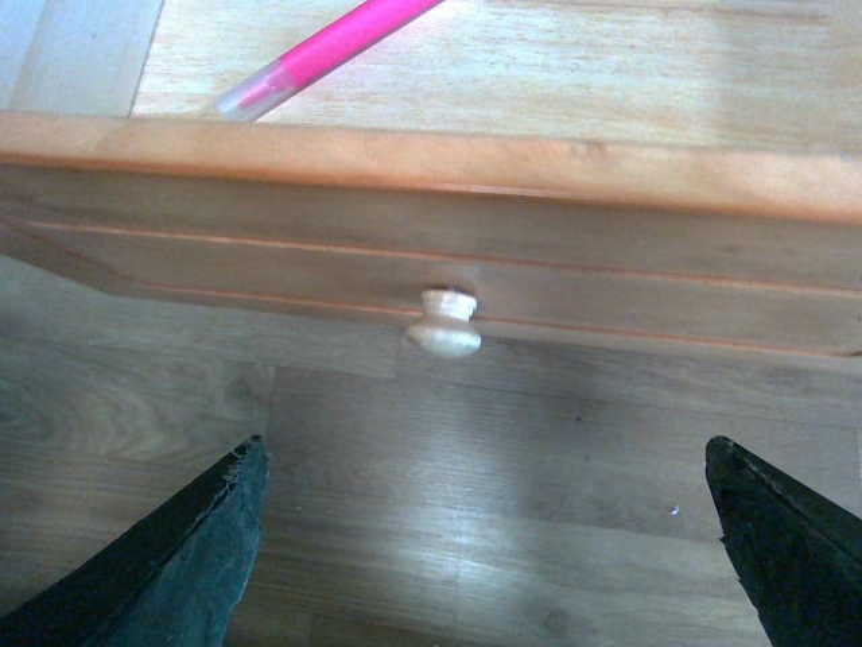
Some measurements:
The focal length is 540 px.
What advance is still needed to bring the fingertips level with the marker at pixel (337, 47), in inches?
Looks like 7.7 in.
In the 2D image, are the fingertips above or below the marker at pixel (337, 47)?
In the 2D image, the fingertips are below the marker at pixel (337, 47).
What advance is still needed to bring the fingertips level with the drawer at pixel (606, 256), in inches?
Looks like 1.8 in.
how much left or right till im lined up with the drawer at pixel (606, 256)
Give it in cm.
For the drawer at pixel (606, 256): 3.5 cm to the right.
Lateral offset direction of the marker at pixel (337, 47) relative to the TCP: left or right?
I'd say left.
